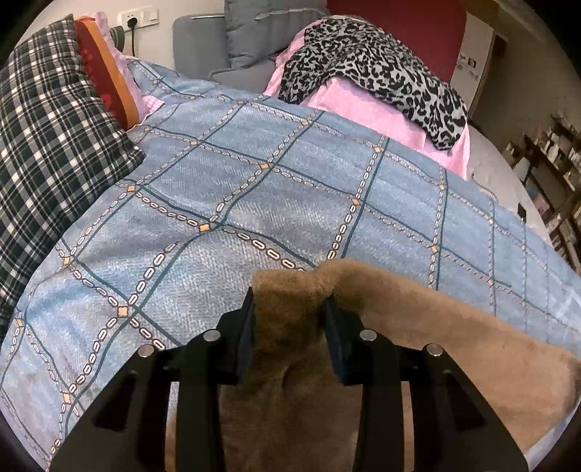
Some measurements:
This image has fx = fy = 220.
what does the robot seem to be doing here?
handling or folding a garment
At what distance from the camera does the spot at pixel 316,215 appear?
261 millimeters
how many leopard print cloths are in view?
There is one.
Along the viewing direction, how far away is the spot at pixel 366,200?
288 millimeters
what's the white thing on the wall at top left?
a power outlet
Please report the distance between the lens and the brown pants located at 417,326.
139 millimeters
